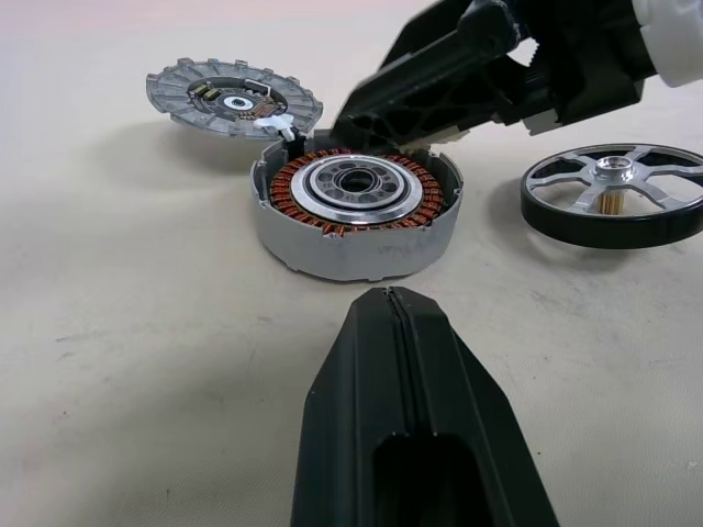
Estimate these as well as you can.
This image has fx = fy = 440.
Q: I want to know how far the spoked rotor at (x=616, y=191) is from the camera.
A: 0.198 m
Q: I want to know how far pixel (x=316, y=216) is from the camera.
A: 0.178 m
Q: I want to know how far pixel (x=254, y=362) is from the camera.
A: 0.147 m
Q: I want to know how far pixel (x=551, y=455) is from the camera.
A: 0.128 m
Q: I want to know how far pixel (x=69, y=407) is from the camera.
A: 0.130 m
